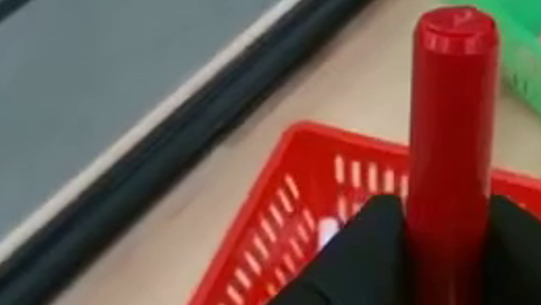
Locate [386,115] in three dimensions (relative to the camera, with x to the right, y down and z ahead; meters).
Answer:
(0.058, -0.019, 0.331)

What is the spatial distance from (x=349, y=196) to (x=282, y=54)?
10.9cm

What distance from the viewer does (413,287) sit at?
92 mm

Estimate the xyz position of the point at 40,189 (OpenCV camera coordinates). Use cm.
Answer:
(-47.1, 7.5, 150.1)

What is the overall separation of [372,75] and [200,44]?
135.9 centimetres

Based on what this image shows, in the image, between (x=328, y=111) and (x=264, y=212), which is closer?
(x=264, y=212)

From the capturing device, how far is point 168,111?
342 millimetres

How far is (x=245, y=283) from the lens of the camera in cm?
25.1

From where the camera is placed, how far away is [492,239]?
89 millimetres

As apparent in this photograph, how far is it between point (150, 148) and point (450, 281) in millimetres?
252

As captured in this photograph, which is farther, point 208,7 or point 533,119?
point 208,7

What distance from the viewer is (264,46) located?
0.355m

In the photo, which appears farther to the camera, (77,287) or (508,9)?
(508,9)

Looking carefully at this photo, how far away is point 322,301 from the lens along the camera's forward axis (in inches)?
2.77

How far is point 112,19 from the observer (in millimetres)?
1786

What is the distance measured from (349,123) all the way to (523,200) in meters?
0.123

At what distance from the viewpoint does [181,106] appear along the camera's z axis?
1.116ft

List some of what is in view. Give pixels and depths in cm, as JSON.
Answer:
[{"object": "red marker", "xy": [450, 169], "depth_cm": 8.3}, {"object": "red basket", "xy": [258, 274], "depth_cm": 25.7}]
